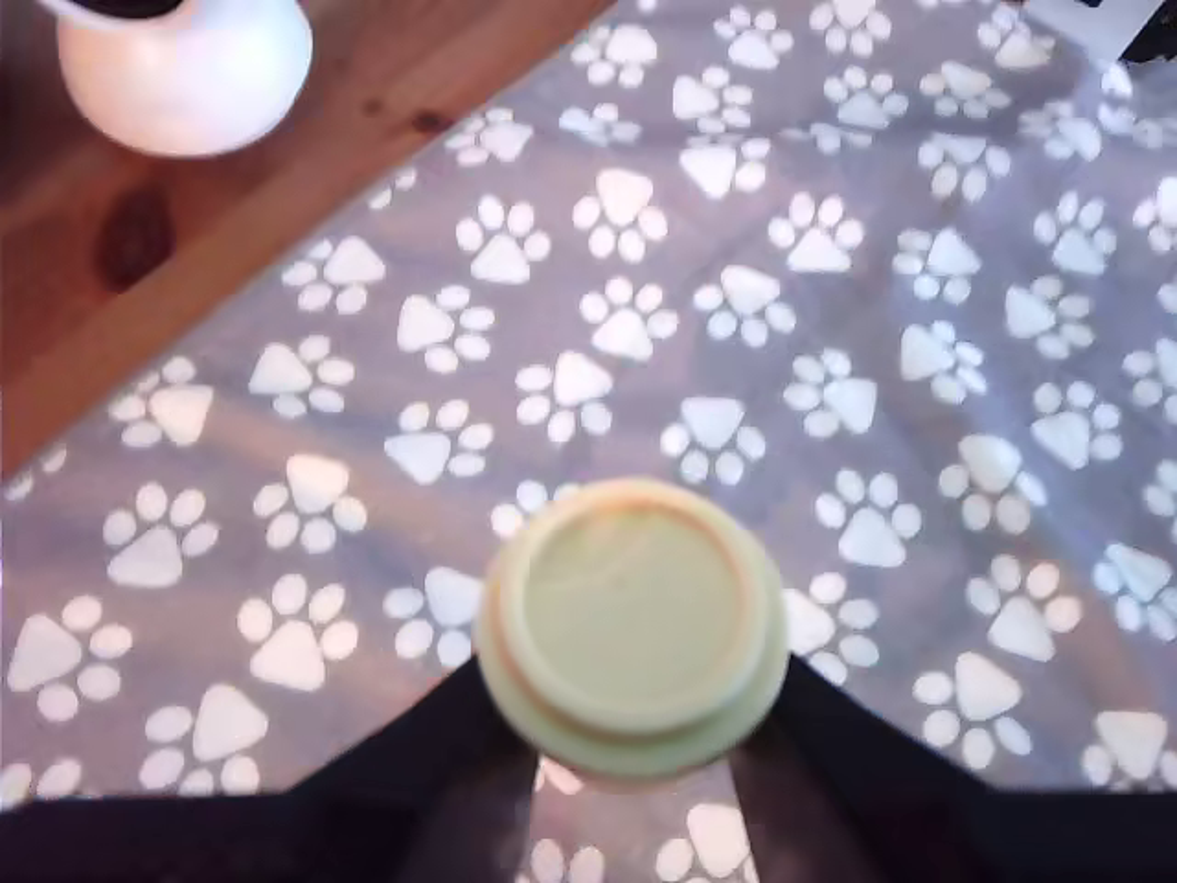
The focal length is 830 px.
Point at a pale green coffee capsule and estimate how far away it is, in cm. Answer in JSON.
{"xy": [631, 624], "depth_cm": 8.4}
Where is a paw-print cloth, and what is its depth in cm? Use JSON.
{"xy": [867, 278], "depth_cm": 29.8}
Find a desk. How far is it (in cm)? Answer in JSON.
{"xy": [111, 278], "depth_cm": 27.6}
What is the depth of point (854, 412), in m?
0.279
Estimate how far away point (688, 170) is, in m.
0.308
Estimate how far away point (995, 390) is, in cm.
28.6
